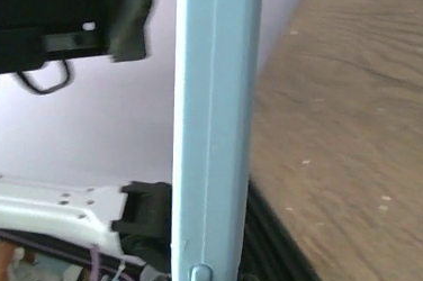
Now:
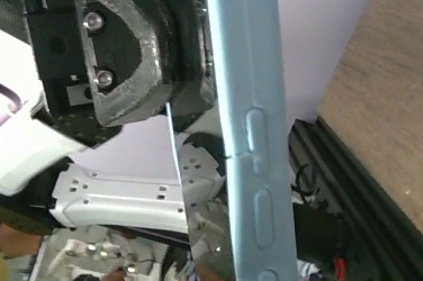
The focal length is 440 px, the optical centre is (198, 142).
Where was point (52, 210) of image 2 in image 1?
out of view
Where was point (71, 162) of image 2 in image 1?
out of view
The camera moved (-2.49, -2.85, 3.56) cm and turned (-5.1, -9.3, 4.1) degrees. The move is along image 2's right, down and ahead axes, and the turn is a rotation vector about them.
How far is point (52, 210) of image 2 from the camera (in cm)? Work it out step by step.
Same point in image 1: out of view, so can't triangulate
Depth by eye: about 48.5 cm
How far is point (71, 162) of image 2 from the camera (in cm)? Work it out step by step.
Same point in image 1: out of view, so can't triangulate
Depth by eye: about 51.1 cm
